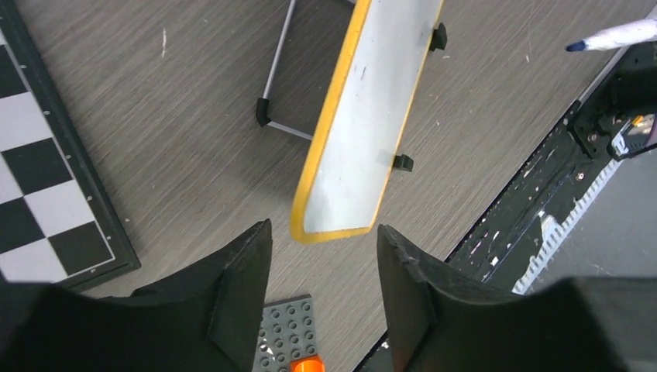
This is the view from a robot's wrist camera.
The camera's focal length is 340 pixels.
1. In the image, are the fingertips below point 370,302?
no
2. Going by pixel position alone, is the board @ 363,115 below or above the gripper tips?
above
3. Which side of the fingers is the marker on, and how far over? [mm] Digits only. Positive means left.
-122
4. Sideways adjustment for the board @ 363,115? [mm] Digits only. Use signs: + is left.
-23
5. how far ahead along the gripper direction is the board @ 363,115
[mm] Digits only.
77
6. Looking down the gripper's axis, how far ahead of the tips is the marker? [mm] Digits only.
47
